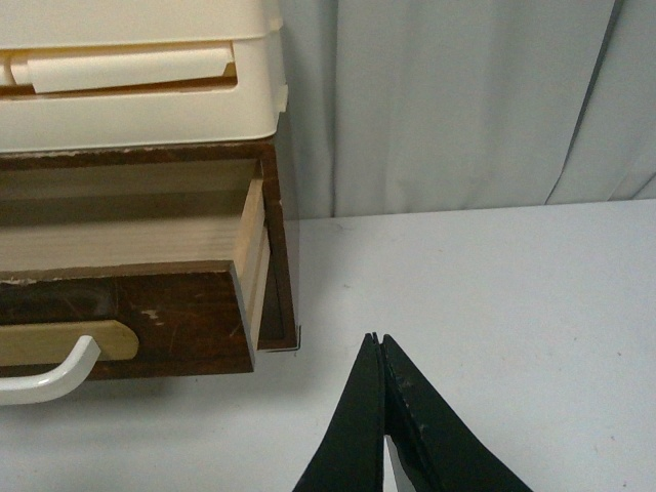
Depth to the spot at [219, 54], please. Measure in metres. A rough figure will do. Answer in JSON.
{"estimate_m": 0.27}
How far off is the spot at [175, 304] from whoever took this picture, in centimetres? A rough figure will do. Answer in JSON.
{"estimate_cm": 21}
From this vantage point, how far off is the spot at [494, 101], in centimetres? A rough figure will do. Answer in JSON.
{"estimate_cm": 55}
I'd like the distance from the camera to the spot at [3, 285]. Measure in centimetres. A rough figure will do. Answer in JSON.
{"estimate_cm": 20}
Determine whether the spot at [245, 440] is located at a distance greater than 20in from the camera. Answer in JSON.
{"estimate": false}
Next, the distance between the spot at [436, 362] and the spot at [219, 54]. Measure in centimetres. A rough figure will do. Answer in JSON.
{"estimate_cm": 33}
